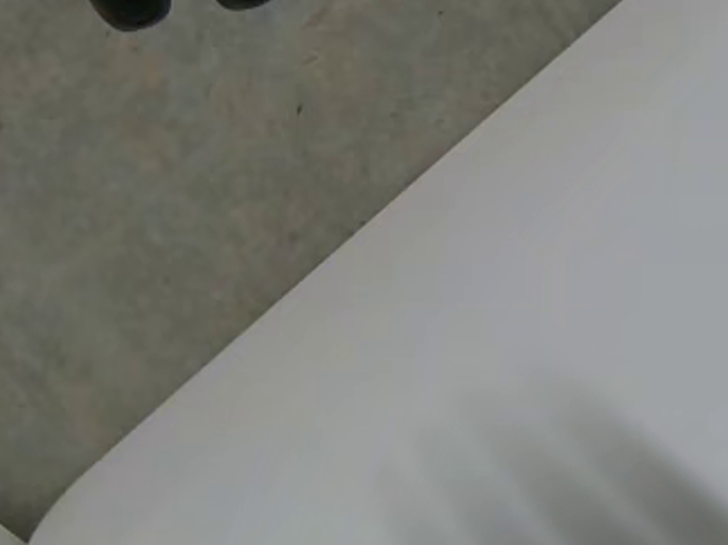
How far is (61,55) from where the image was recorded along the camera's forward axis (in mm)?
623

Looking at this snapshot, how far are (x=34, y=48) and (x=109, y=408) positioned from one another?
26.2 cm

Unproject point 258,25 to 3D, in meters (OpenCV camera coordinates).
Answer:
(-0.074, -0.177, 0.646)

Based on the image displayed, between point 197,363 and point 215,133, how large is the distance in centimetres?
17.4

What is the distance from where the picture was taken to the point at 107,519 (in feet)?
1.968

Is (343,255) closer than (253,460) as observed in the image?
No

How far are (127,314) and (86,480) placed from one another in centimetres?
12.3

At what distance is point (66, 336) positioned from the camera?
26.48 inches

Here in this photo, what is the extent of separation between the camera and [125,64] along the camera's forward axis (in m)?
0.634

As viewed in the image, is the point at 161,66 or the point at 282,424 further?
the point at 161,66

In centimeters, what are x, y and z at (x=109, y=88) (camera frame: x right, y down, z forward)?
(-17.3, -12.7, 63.6)

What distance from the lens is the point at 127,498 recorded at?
0.602 m

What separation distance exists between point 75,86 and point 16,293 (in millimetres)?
150

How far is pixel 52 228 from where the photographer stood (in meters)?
0.652

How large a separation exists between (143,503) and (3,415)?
0.157 m

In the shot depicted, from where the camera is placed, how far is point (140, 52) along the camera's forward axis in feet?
2.079

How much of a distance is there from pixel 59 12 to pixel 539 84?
0.344m

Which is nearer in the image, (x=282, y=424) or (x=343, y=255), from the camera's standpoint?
(x=282, y=424)

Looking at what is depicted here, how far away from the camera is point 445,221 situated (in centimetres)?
60.7

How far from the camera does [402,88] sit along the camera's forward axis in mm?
681

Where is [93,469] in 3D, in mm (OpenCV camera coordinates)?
(-195, 145, 693)
